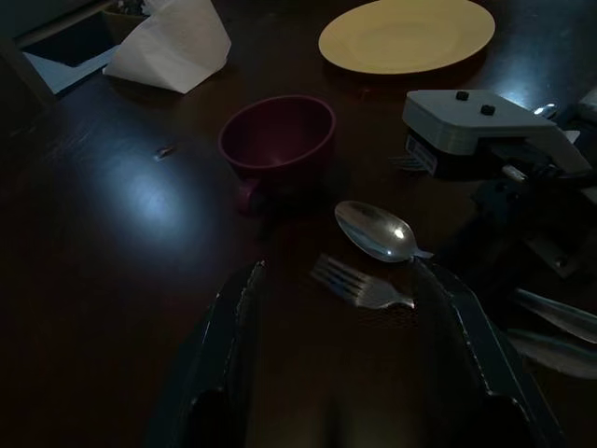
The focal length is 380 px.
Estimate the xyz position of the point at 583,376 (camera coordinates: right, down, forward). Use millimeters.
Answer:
(140, 76, 188)

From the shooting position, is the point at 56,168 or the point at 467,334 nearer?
the point at 467,334

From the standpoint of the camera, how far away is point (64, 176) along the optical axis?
41.9 cm

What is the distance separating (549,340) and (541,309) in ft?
0.055

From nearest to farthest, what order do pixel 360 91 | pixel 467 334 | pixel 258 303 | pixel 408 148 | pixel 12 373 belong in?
1. pixel 467 334
2. pixel 258 303
3. pixel 408 148
4. pixel 12 373
5. pixel 360 91

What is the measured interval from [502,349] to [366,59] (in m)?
0.442

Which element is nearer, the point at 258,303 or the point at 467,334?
the point at 467,334

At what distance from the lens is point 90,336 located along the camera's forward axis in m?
0.265

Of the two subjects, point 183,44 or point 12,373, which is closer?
point 12,373

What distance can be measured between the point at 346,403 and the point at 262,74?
415 mm

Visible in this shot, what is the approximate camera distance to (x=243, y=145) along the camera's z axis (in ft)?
1.063

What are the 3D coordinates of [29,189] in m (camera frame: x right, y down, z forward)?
(-0.304, -0.040, 0.416)

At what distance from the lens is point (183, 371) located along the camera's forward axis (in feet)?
0.220

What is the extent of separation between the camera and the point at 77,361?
25.3 centimetres

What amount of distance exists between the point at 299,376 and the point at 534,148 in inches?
6.56

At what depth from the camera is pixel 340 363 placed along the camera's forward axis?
8.65 inches

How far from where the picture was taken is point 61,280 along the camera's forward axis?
309mm

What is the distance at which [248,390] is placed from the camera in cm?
7.9

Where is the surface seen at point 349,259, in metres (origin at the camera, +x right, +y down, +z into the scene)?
(0.033, 0.024, 0.267)

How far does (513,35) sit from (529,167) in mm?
375

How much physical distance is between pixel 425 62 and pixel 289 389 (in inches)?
14.74

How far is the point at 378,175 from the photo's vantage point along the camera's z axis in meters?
0.318

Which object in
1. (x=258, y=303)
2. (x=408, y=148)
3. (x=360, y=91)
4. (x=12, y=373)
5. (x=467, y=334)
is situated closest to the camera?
(x=467, y=334)
